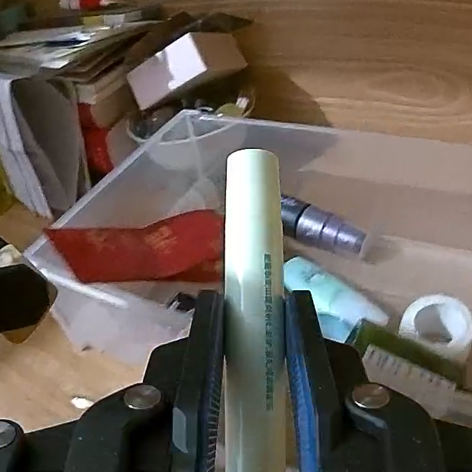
estimated width of the small box located at (199, 56) = 4 centimeters.
the small box located at (199, 56) long side = 10 centimeters.
range to the small box located at (199, 56) = 34 centimeters.
further back: the white roll located at (441, 322) or the pale green tube located at (254, 402) = The white roll.
the pale green tube located at (254, 402) to the white roll located at (441, 322) dist = 15 centimeters.
